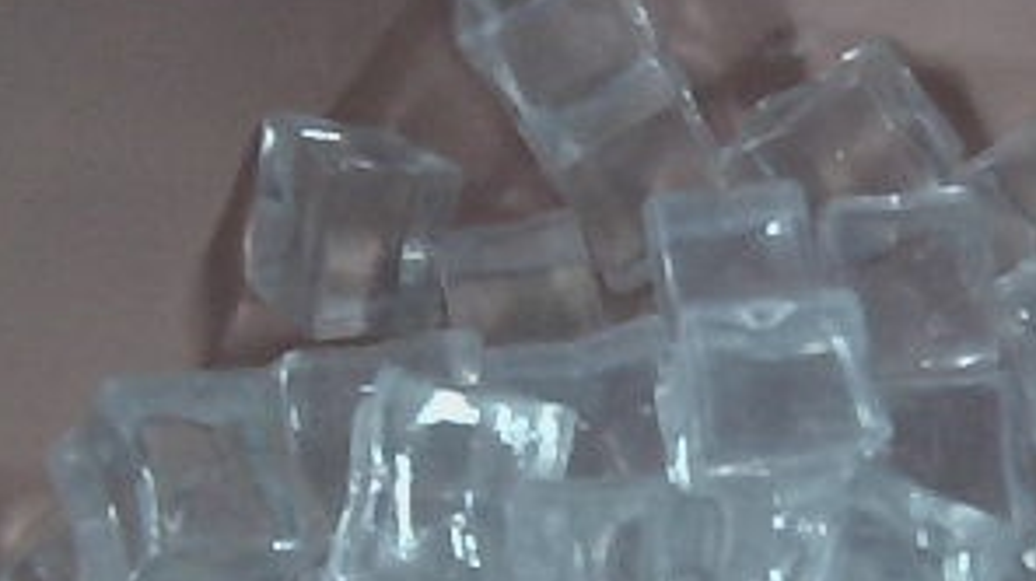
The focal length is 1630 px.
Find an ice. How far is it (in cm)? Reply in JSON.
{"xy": [348, 201], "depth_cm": 19.6}
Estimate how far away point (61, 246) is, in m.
0.19
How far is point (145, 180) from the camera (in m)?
0.19
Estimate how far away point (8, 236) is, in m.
0.18
